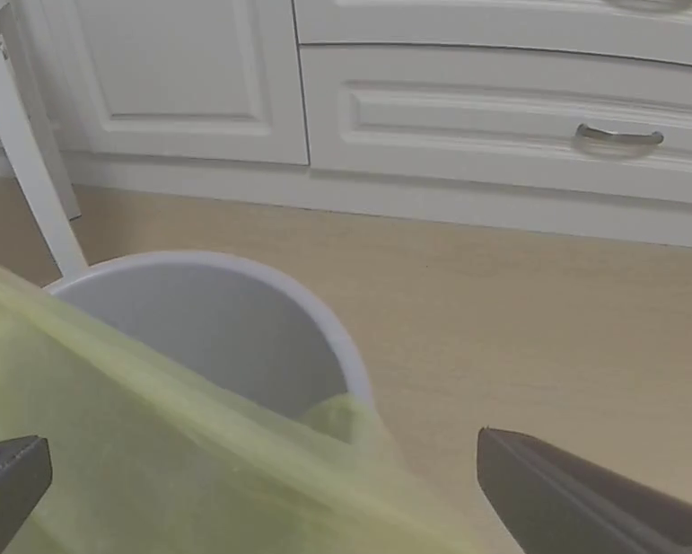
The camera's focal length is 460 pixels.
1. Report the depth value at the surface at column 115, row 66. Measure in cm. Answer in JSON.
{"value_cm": 59}
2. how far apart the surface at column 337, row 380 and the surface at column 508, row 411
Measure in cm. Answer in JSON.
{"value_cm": 30}
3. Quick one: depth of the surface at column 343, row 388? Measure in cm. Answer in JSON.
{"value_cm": 22}
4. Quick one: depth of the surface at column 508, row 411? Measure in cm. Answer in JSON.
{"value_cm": 46}
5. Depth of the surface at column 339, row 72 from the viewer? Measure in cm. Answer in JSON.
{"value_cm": 54}
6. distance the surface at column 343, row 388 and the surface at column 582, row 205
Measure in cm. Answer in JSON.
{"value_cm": 53}
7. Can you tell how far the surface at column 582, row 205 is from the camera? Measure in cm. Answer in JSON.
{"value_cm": 61}
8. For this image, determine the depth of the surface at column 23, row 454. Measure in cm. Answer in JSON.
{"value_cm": 8}
